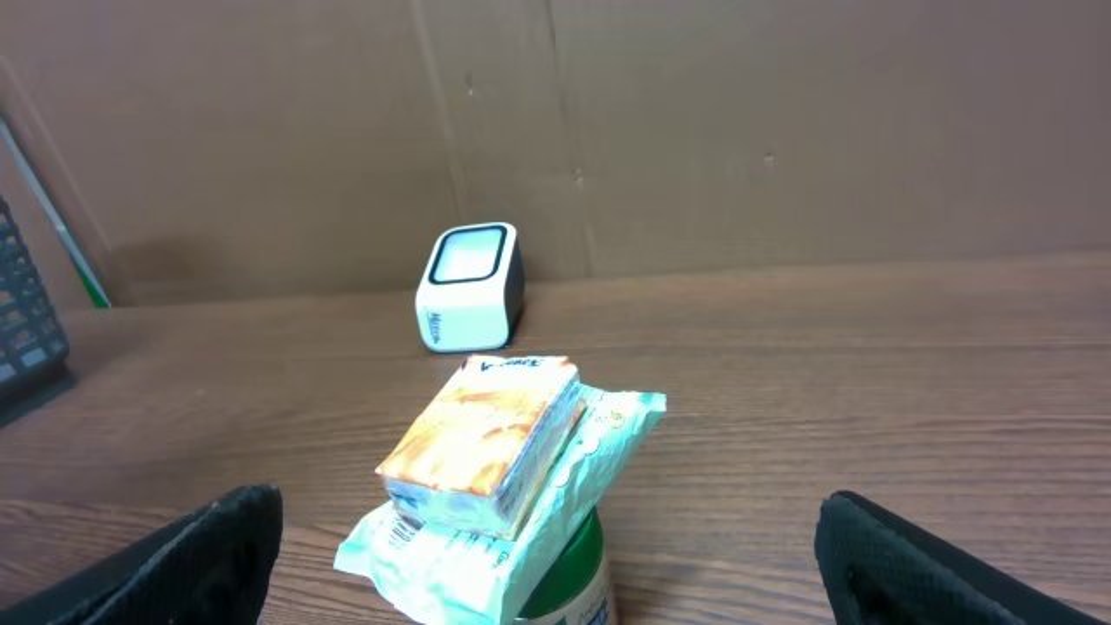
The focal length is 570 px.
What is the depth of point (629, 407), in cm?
23.9
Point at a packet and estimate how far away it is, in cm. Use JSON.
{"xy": [469, 462], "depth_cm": 19.4}
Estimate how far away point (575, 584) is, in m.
0.215
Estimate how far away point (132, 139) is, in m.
0.751
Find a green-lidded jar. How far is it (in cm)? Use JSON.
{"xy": [573, 596], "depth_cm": 21.5}
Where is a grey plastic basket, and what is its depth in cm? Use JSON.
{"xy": [32, 337], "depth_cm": 58.9}
